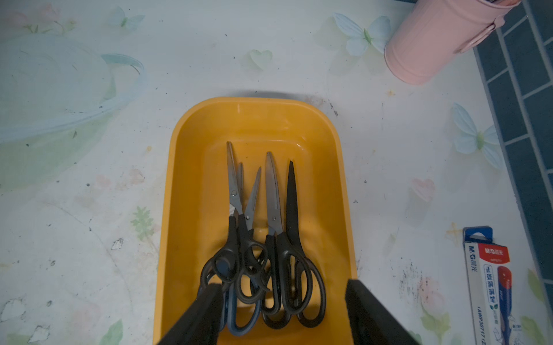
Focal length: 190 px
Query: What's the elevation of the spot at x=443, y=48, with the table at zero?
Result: Roughly 2.5 inches.
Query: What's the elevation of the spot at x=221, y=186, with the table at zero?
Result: Roughly 0.0 inches.
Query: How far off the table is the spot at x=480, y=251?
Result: Roughly 0.6 inches.
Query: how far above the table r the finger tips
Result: Roughly 5.5 inches.
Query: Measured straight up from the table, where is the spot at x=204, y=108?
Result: Roughly 2.5 inches.
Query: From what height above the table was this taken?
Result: Roughly 9.6 inches.
